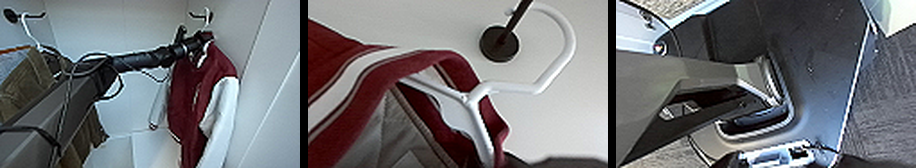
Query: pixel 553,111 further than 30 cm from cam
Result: No
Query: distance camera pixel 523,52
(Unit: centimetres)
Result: Estimated at 20.5 cm.
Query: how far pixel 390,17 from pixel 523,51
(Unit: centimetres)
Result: Around 17.0 cm, point to point.
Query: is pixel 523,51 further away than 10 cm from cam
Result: Yes
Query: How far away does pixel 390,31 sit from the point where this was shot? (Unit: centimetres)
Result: That's 18.9 cm.
